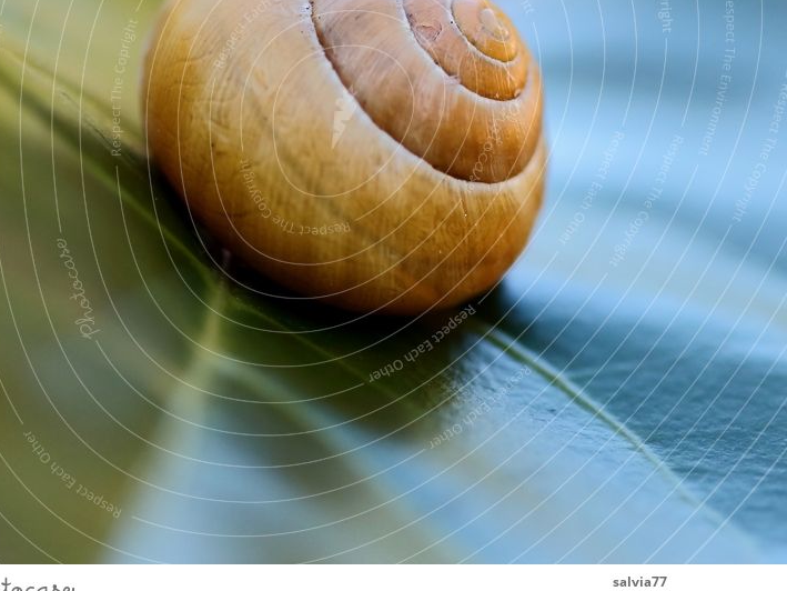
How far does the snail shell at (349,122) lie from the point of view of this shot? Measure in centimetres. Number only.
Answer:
6.6
